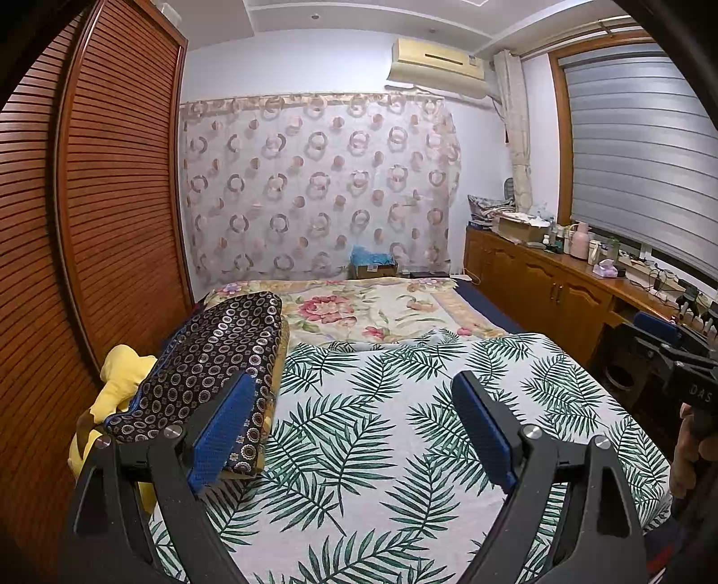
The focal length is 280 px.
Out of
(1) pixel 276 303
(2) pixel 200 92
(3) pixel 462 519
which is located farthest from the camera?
(2) pixel 200 92

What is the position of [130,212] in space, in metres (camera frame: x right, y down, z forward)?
(-0.759, -0.307, 0.680)

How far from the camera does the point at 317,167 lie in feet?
6.327

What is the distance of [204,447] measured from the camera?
0.067 m

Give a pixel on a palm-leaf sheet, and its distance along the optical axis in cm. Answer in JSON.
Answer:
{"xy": [381, 426], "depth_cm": 32.0}

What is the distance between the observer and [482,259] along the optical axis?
2125mm

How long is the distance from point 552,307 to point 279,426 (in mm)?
1615

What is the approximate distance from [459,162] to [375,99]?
892 millimetres

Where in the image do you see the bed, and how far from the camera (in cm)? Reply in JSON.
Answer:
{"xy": [484, 310], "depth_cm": 121.7}

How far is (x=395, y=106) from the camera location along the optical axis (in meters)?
1.796

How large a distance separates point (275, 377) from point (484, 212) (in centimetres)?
228.6

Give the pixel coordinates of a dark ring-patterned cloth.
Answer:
(211,360)

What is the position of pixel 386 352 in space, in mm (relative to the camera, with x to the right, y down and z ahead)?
(56, 86, 469)

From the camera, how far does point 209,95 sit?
151.4cm

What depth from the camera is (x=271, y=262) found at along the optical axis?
214.5 cm

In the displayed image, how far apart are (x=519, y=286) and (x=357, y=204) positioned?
1.361 m

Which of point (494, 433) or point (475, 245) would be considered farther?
point (475, 245)

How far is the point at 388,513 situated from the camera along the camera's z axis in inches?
8.22

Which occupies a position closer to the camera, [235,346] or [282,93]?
[235,346]

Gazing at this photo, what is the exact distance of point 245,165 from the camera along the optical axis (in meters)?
1.823
